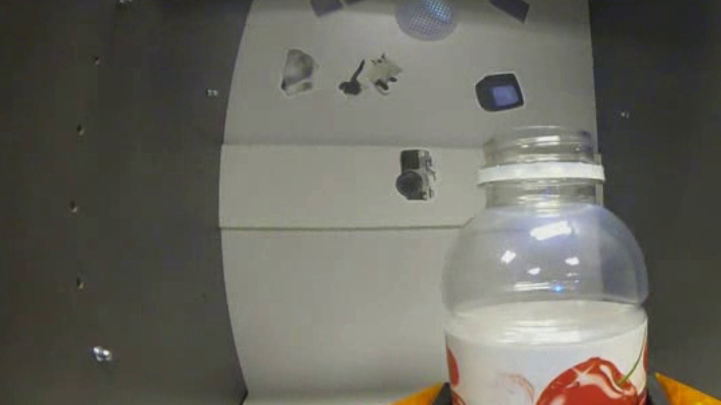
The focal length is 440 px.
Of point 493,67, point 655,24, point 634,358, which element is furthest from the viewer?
point 493,67

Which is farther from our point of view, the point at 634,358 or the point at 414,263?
the point at 414,263

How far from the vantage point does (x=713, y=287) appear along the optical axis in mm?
202

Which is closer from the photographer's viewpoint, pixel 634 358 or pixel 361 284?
pixel 634 358

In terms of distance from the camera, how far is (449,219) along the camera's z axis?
0.34 meters

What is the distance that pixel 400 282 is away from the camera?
340 millimetres

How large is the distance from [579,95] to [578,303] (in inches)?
13.27

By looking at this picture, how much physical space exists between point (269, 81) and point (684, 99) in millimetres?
336

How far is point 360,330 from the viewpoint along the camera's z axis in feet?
1.12

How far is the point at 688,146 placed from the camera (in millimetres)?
229

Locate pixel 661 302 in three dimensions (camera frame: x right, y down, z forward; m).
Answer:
(0.220, 0.092, 0.258)

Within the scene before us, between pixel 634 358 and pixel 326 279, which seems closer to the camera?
pixel 634 358

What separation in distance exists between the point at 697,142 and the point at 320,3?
35.1cm

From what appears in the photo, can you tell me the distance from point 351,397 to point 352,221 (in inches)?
6.68

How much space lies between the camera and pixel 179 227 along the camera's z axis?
26.3cm

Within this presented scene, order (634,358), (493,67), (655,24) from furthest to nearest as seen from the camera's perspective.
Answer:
(493,67) → (655,24) → (634,358)

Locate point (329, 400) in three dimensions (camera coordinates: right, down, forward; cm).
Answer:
(-4.2, 18.8, 33.8)

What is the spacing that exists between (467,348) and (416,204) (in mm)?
235

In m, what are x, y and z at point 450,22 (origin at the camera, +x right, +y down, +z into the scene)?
(0.072, -0.192, 0.366)

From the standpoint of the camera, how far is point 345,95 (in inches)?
14.08

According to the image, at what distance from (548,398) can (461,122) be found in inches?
11.73

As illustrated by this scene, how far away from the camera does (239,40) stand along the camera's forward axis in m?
0.35

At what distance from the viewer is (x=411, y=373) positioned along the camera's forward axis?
1.113 ft
